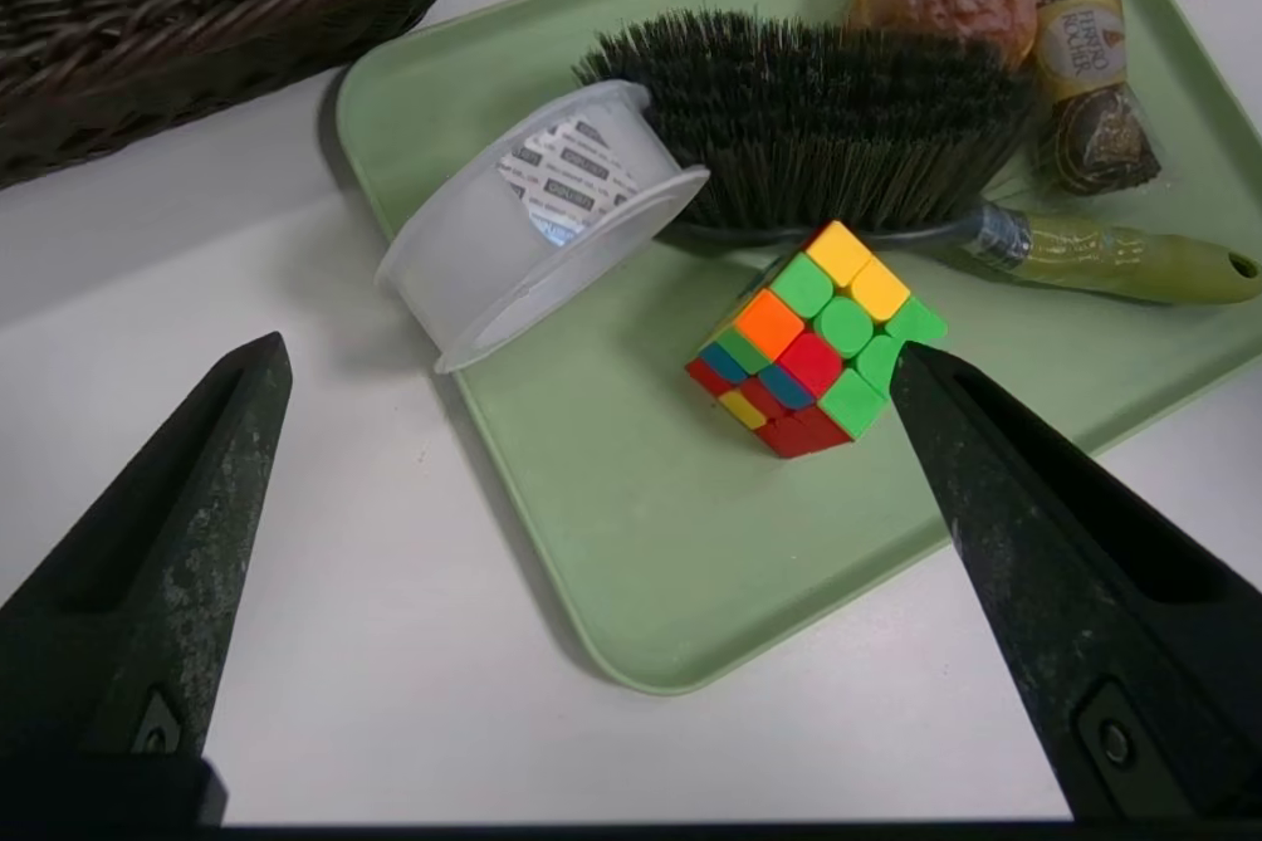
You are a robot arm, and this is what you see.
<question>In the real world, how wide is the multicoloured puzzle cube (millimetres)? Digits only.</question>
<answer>74</answer>
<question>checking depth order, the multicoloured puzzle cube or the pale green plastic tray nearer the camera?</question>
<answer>multicoloured puzzle cube</answer>
